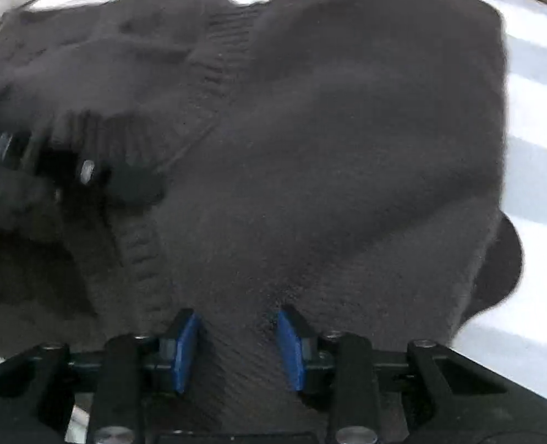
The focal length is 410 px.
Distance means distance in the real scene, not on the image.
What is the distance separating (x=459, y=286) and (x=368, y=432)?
0.345 ft

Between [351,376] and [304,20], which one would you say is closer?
[351,376]

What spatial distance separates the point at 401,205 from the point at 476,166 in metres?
0.04

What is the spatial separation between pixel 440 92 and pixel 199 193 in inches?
4.78

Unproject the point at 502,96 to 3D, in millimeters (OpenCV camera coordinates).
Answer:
(120, -65, 184)

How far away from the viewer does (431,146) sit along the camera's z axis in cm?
16.8

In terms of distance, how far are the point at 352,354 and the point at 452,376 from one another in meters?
0.02

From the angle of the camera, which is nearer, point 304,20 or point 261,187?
point 261,187

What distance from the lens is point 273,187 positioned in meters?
0.17

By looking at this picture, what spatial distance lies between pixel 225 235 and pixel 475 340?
0.479 ft

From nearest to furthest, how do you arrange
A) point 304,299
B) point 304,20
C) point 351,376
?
point 351,376
point 304,299
point 304,20

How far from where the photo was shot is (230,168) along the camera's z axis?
178 mm

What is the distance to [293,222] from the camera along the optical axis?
0.16m

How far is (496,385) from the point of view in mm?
74

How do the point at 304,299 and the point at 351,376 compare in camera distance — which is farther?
the point at 304,299

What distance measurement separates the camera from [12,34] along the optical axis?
0.39 m

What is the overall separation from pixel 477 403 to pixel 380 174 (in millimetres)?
111

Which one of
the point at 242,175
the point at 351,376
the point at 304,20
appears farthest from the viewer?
the point at 304,20

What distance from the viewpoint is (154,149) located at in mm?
189

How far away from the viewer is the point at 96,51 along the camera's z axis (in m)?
0.27

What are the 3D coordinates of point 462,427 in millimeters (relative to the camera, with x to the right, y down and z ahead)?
(33, 34, 58)

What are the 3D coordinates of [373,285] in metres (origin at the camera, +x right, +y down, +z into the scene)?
(0.037, 0.023, 0.147)

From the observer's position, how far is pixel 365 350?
0.09m
